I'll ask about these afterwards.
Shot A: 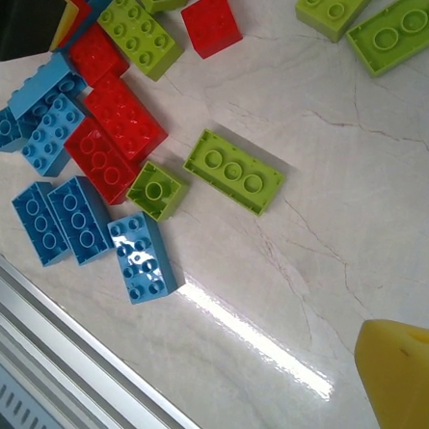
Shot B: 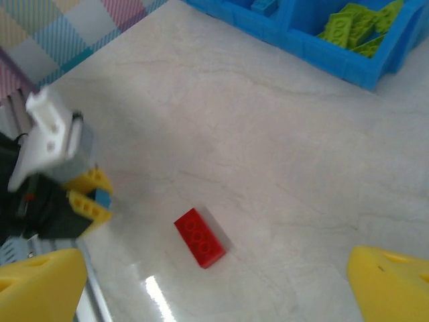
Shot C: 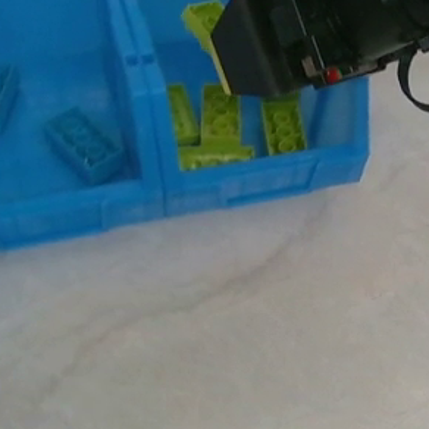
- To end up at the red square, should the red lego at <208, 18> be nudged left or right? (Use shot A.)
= left
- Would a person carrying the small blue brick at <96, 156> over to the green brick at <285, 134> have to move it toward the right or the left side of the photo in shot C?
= right
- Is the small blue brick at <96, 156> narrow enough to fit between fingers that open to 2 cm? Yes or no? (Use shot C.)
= No.
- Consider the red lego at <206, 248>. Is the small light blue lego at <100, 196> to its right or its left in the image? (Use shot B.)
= left
